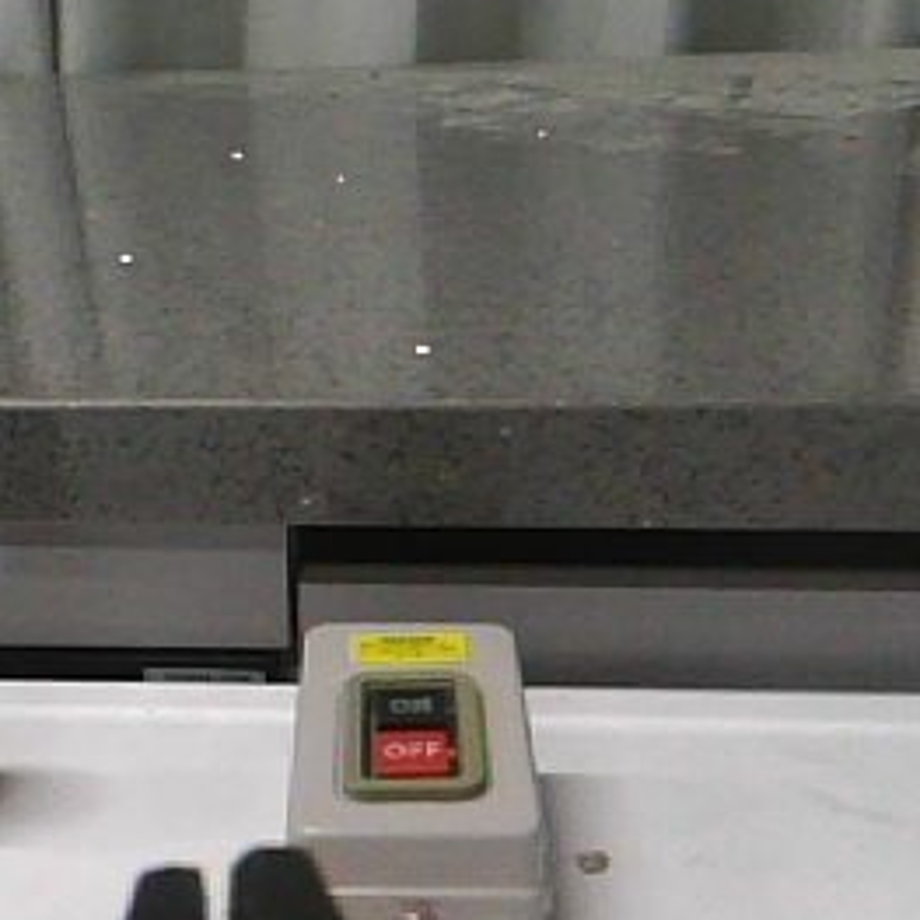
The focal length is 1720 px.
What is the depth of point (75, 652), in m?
0.553
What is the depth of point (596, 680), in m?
0.535
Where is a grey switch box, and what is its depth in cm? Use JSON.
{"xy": [418, 813], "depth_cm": 38.5}
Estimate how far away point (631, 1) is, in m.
1.038
